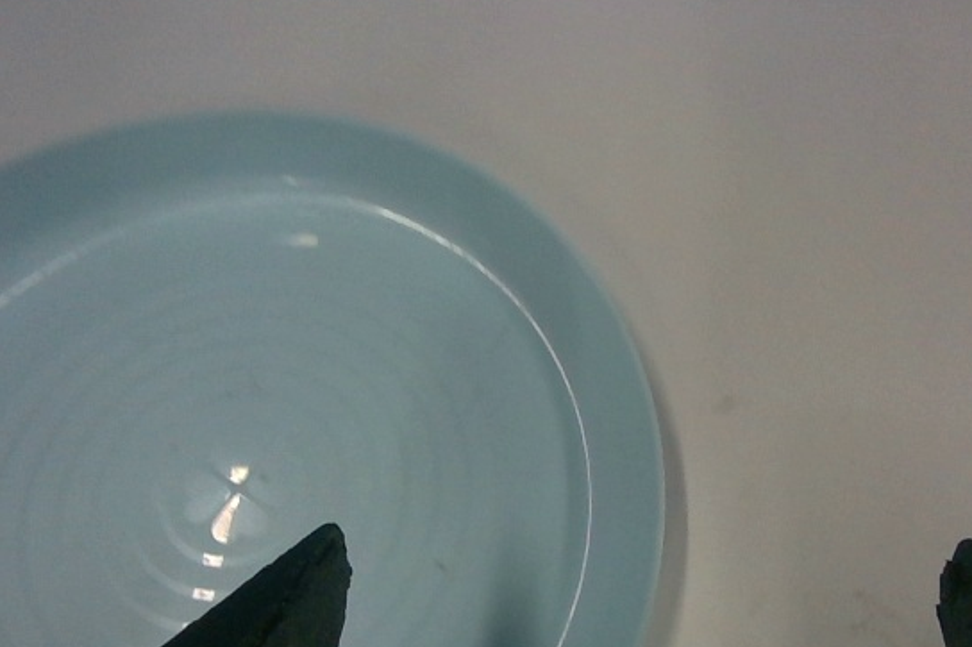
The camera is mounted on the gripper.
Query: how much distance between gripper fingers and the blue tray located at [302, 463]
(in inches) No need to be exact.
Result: 4 inches.
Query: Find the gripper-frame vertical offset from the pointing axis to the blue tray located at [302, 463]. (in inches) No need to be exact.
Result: Down: 1 inch.
